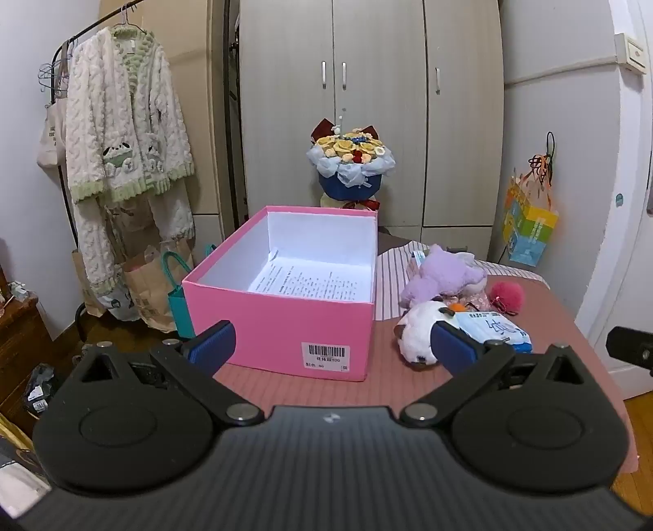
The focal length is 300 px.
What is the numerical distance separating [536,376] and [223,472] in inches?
3.20

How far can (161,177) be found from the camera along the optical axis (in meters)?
1.02

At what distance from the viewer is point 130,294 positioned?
111.1cm

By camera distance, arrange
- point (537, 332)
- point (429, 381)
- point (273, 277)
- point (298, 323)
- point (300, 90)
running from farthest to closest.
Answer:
1. point (300, 90)
2. point (273, 277)
3. point (537, 332)
4. point (429, 381)
5. point (298, 323)

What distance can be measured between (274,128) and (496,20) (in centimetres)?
105.4

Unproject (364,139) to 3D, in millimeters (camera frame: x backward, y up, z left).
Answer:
(-897, 350, -108)

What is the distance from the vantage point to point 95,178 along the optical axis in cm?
70.4

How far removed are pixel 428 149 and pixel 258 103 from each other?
670mm

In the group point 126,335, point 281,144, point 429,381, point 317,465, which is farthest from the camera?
point 126,335

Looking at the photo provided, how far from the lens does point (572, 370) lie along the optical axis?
68 millimetres

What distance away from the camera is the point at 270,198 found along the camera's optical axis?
3.844ft

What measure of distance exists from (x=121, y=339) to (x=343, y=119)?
1471mm

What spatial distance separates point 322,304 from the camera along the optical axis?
27.7 centimetres

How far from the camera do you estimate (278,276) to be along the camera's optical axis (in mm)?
536

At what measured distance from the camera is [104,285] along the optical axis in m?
0.86

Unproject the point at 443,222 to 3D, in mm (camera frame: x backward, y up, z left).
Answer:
(-1215, 125, -477)

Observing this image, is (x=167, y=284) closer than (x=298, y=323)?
No

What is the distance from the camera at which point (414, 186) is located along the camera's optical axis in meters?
1.15

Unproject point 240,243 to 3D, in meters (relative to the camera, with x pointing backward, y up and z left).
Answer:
(-0.453, 0.014, 0.136)

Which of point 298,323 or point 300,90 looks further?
point 300,90

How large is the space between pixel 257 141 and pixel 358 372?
39.05 inches

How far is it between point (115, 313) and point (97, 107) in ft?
2.94

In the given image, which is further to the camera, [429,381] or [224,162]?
[224,162]
